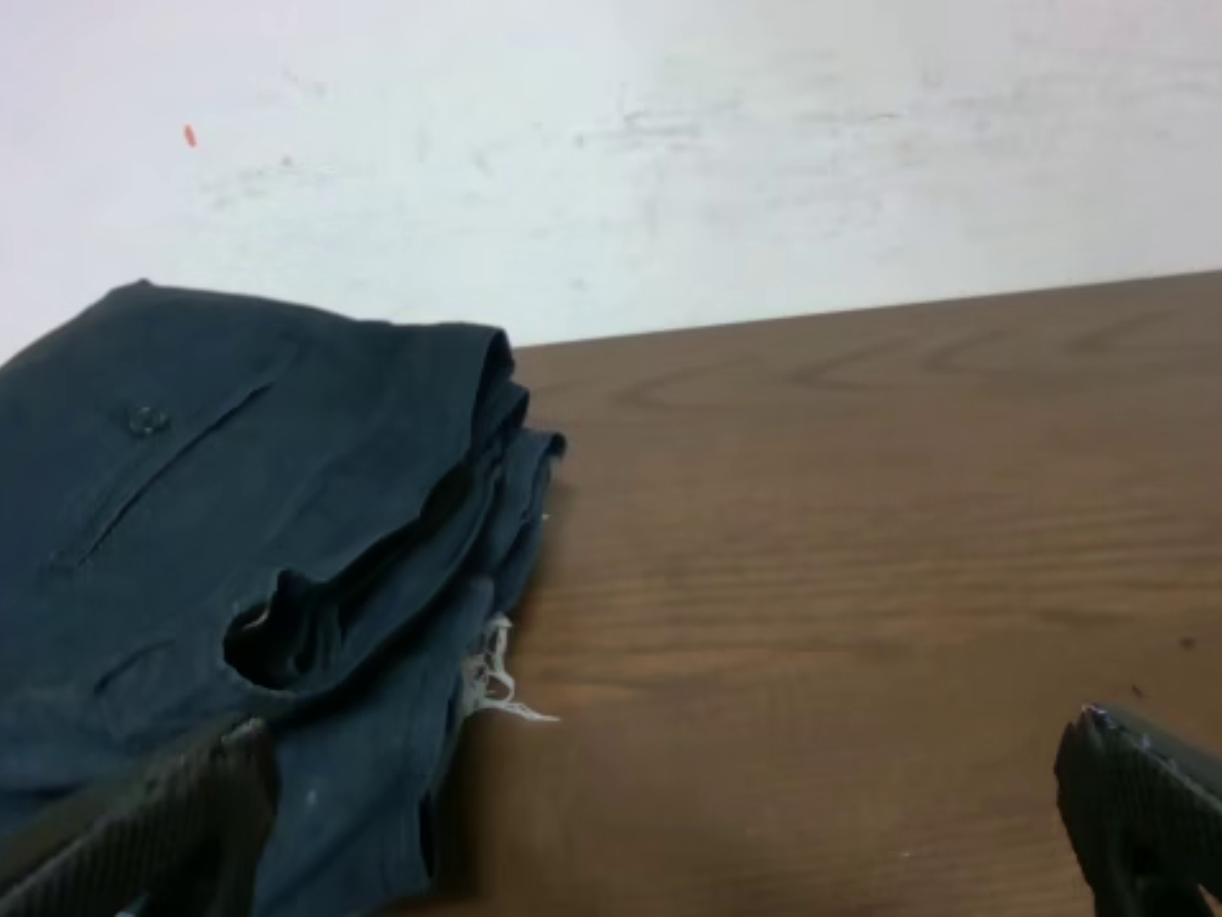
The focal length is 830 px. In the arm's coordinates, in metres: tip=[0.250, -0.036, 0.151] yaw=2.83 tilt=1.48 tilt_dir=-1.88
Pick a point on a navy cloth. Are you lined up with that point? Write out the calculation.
Navy cloth: pixel (202, 526)
Where the gripper would land, going straight down: below the picture
Gap right in the picture ≈ -0.162 m
Gap up in the picture ≈ 0.165 m
Picture right, in the arm's axes = (cos(yaw), sin(yaw)) = (cos(2.83), sin(2.83)) = (-0.952, 0.307)
Picture up, in the arm's axes = (-sin(yaw), cos(yaw)) = (-0.307, -0.952)
Move = gap right · picture right + gap up · picture up = -0.162 · (-0.952, 0.307) + 0.165 · (-0.307, -0.952) = (0.104, -0.207) m
Target = tip + move = (0.250, -0.036) + (0.104, -0.207) = (0.354, -0.243) m
Distance to move = √(0.104² + (-0.207)²) = 0.232 m
Lined up (within 0.02 m)? 0.232 ≥ 0.02, so no
